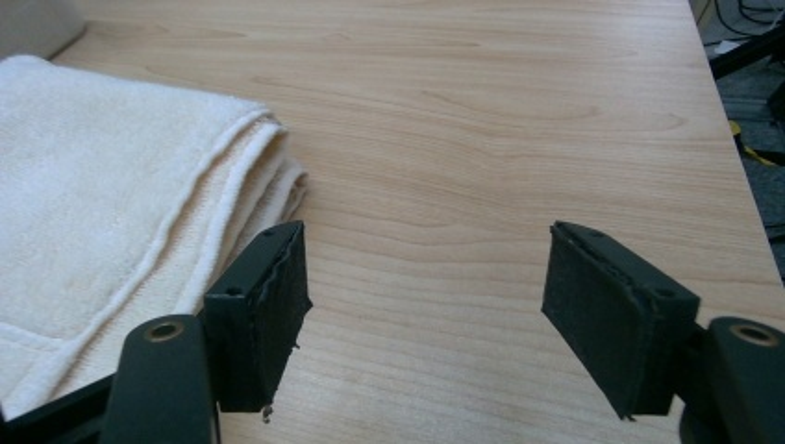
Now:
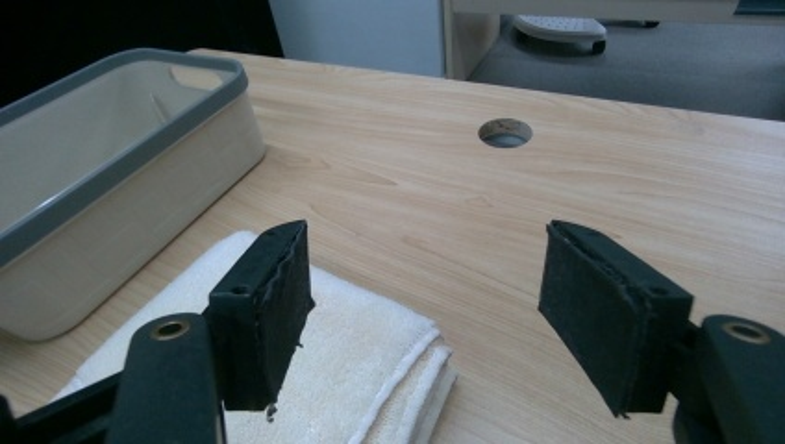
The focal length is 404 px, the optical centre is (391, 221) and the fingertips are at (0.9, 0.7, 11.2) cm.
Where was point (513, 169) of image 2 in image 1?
[372, 6]
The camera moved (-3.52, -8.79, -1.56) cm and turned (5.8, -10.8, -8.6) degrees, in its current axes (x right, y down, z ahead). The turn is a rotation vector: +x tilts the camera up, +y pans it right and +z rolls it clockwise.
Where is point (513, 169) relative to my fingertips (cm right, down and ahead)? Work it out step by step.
Same point in image 1: (372, 6)
Lens distortion: small
With the camera's turn undone = (372, 6) rotated by (-5.8, 10.8, 8.6) degrees = (476, 58)
Disparity in y = 58 − 169 = -111 px
Pixels from centre = 58 − 221 = -163 px
Depth = (focal length × move down − pixels from centre × move ahead) ÷ disparity = (404 × (-8.79) − (-163) × (-1.56)) ÷ (-111) = (-3551.16 − 254.28) ÷ (-111) = -3805.44 ÷ (-111) = 34.3 cm
Right of the camera = (x − centre x) × depth ÷ focal length = (513 − 391) × 34.3 ÷ 404 = 10.4 cm
Down from the camera = (y − centre y) × depth ÷ focal length = (169 − 221) × 34.3 ÷ 404 = -4.4 cm
Offset = (right, down, depth) − fingertips = (10.4, -4.4, 34.3) − (0.9, 0.7, 11.2) = (9.5, -5.1, 23.1) cm
Between the fingers? no
